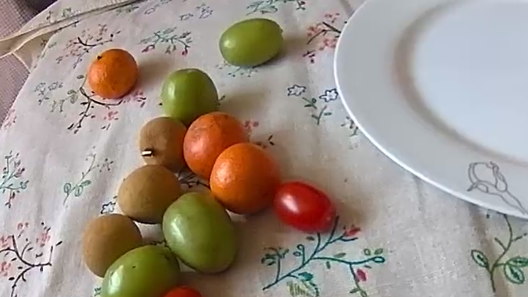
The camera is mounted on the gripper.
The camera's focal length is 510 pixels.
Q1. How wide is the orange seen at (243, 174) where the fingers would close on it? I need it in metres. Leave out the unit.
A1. 0.028

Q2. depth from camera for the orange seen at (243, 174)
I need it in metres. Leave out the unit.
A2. 0.210

